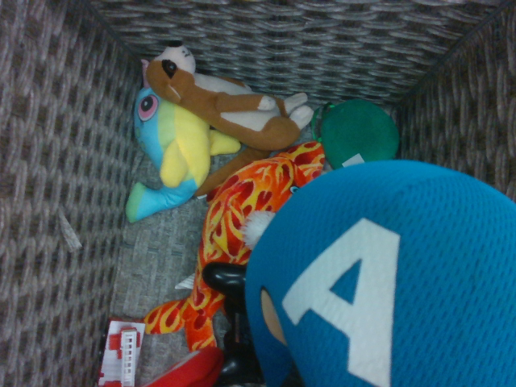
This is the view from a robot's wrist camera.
- Compute the depth of the yellow-blue fish plush located at (174, 153) in camera coordinates. Round it.
- 57 centimetres
- What depth would a depth sensor at the camera report for the brown dog plush located at (218, 101)? Round it.
- 54 centimetres
- Please tell me the depth of the green disc as seen from the camera. Round it.
- 60 centimetres
- What width must the gripper clear to close on the green disc? Round it.
- 10 centimetres
